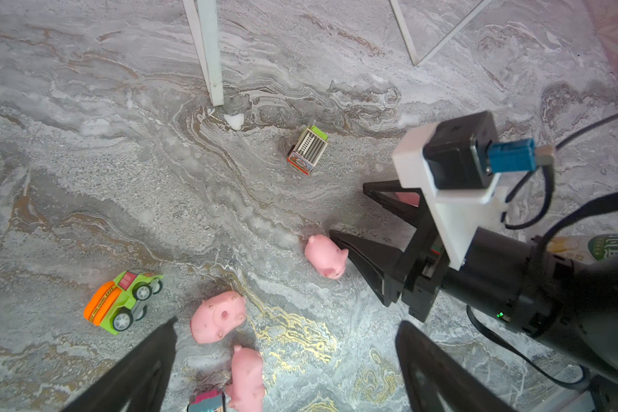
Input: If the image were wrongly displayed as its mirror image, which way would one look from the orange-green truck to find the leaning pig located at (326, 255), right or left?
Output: Left
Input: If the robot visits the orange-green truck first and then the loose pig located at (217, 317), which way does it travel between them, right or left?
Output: Right
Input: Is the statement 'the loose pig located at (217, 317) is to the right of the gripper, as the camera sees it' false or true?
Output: False
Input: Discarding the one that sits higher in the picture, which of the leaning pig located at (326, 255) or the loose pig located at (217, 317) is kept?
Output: The loose pig
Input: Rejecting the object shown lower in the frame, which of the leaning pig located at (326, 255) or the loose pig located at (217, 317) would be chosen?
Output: The leaning pig
